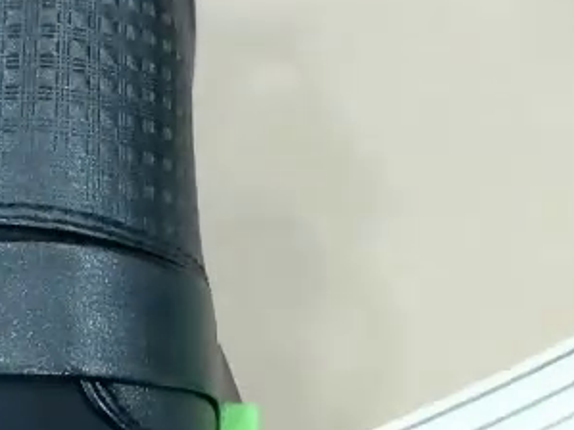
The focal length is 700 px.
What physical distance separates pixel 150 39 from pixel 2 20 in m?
0.027

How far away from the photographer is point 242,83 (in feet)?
1.151

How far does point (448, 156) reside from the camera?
371 mm

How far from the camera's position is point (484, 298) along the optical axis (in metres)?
0.389

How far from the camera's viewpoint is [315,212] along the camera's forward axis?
368 millimetres

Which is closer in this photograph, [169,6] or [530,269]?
[169,6]

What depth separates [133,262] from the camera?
11.1cm

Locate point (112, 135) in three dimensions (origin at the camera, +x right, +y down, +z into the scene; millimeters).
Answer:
(-29, -13, 113)

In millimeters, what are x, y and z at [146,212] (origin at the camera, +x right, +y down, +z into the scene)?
(-23, -1, 115)

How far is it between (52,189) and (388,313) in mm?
300

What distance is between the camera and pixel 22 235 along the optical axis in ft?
0.335

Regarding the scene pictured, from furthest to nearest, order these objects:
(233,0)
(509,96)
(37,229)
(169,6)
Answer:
(509,96)
(233,0)
(169,6)
(37,229)

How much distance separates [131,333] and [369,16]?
282 mm

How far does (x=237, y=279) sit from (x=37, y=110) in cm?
26.9

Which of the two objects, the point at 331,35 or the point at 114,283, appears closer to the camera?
the point at 114,283

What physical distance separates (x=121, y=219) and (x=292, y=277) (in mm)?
266

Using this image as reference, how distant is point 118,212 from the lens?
0.111m

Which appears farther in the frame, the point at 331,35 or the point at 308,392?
the point at 308,392

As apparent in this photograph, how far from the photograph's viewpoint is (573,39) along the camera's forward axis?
366 millimetres

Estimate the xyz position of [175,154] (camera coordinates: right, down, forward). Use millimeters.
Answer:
(-20, -11, 125)

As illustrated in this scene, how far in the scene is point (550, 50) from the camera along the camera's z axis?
1.201 feet

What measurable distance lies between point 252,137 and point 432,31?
0.365 ft

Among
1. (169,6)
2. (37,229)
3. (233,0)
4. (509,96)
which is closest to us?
(37,229)
